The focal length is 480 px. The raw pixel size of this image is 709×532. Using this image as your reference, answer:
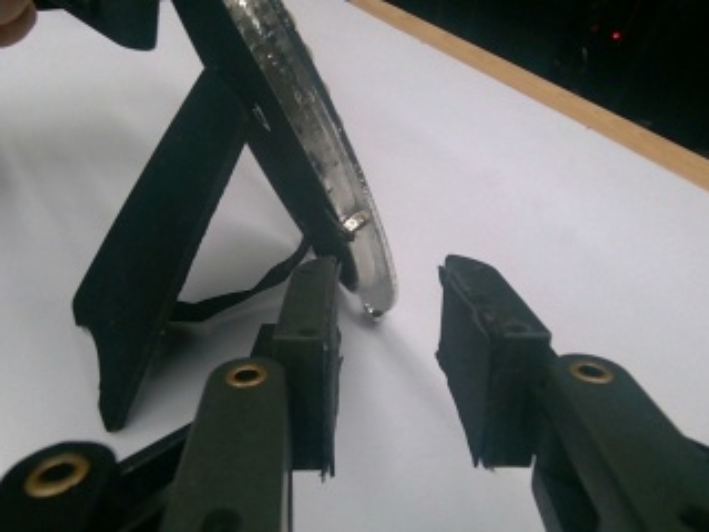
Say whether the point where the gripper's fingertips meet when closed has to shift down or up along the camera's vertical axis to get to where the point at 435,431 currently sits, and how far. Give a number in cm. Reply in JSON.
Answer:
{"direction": "down", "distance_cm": 6.0}

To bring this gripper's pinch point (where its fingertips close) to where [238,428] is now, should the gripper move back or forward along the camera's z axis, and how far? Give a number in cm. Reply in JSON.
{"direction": "back", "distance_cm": 5.9}

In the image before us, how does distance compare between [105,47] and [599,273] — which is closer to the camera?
[599,273]

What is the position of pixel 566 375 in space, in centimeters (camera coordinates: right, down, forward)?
(3.0, 1.5, 6.8)

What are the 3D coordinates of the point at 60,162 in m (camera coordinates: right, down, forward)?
(-0.177, -0.062, 0.287)

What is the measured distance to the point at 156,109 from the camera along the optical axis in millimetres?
343

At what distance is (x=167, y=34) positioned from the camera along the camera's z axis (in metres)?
0.438

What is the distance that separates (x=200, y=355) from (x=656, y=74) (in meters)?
1.809

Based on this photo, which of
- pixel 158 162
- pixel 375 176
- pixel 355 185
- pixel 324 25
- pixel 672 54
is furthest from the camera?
pixel 672 54

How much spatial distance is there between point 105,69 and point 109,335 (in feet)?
0.936

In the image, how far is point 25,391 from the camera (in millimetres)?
184

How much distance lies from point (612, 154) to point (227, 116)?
33.7 centimetres

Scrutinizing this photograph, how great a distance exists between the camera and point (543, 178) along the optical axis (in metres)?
0.339

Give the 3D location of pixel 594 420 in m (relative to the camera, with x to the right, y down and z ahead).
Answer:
(0.029, 0.019, 0.058)

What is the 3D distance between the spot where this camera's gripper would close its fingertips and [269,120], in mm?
64

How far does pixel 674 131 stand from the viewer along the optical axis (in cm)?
160.0

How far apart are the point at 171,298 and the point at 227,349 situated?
0.193 ft

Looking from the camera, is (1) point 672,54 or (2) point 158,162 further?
(1) point 672,54

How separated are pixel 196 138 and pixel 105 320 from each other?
8.4 centimetres

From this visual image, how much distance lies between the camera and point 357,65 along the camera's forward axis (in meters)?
0.439

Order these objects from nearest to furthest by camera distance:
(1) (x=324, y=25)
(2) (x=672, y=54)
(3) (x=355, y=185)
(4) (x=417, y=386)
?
1. (3) (x=355, y=185)
2. (4) (x=417, y=386)
3. (1) (x=324, y=25)
4. (2) (x=672, y=54)

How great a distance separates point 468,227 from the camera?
0.950 feet

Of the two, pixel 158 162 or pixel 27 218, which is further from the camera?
pixel 27 218

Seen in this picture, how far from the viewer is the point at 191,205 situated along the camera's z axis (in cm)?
15.3

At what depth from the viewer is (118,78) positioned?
0.369m

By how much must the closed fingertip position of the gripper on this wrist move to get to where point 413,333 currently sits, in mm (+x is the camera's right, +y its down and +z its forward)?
(20, 25, 115)

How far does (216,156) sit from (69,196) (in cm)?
16.8
